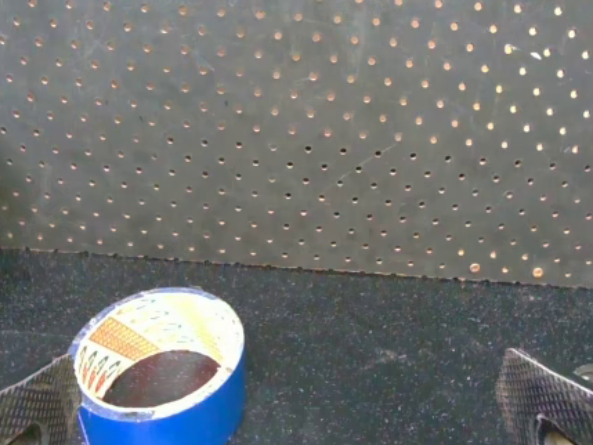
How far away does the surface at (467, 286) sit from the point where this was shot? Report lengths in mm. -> about 368 mm
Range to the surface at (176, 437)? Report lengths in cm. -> about 20.8 cm
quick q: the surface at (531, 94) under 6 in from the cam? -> no
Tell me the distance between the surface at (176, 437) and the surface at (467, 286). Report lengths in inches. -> about 10.1 in
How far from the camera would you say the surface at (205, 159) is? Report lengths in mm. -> about 341 mm
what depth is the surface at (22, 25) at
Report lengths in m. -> about 0.306 m
